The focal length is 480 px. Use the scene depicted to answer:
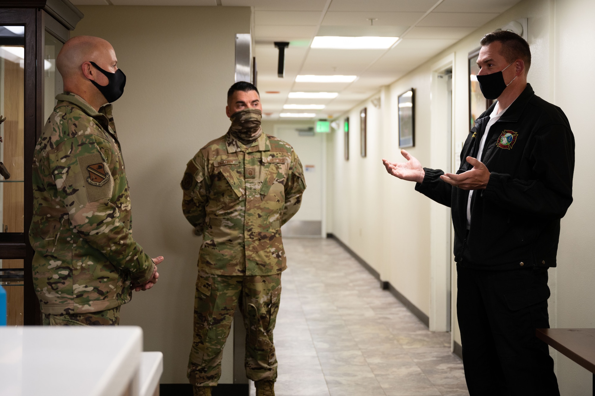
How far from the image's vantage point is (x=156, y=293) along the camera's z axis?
9.67ft

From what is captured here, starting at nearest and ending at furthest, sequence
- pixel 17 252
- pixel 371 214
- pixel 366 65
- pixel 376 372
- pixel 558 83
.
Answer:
1. pixel 17 252
2. pixel 558 83
3. pixel 376 372
4. pixel 366 65
5. pixel 371 214

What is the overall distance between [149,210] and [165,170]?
0.26 m

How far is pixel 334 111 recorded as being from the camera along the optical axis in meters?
9.08

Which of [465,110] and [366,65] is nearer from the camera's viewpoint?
[465,110]

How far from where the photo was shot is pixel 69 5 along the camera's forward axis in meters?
2.17

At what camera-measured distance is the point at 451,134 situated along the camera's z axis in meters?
4.18

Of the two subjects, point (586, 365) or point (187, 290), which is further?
point (187, 290)

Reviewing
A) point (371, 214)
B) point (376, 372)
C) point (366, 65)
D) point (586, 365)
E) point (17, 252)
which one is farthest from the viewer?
point (371, 214)

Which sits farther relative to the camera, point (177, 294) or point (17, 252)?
point (177, 294)

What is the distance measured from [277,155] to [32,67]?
1.18 meters

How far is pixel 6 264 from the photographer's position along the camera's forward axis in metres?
2.11

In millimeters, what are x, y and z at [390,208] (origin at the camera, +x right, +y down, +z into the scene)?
(1122, 122, 5801)

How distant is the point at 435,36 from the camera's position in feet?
11.9

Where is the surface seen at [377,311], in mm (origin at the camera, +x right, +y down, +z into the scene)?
(833, 1183, 5047)

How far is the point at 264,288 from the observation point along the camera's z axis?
2.49 metres

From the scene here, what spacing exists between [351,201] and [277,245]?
20.5 feet

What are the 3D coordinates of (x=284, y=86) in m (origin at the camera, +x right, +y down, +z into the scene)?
(-0.16, -1.41, 6.09)

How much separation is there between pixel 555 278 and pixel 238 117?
1.88 metres

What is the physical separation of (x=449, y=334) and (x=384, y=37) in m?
2.59

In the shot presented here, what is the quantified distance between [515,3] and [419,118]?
1.86 meters

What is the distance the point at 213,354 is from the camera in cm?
249

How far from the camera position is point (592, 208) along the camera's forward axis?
2.29m
